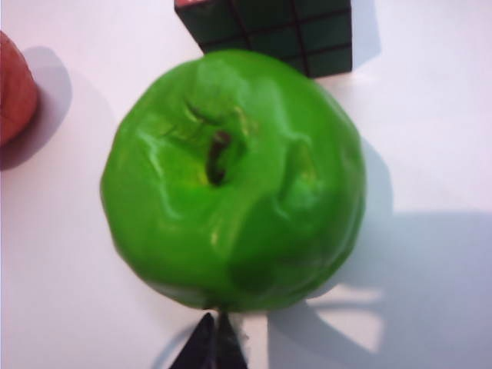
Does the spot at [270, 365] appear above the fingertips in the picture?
no
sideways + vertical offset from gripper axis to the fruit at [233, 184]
right: 0.5cm, then up: 3.8cm
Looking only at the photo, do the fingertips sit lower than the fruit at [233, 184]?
yes
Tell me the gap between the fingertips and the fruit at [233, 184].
about 4.0cm
